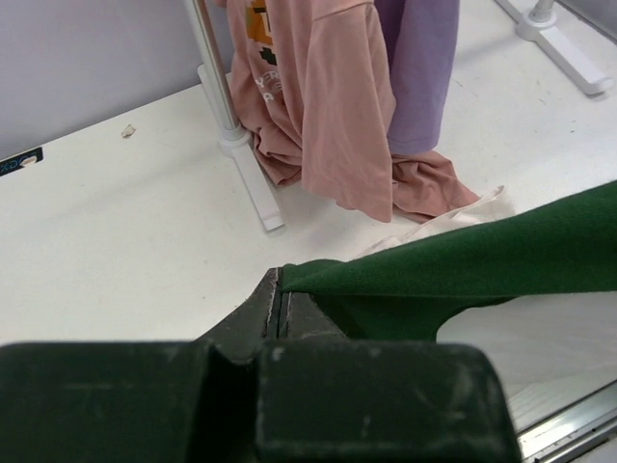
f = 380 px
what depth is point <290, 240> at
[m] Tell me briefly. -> Around 0.537 metres.
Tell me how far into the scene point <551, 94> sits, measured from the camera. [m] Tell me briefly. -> Depth: 0.611 metres.
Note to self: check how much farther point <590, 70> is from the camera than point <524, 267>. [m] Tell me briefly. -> Roughly 0.466 metres.
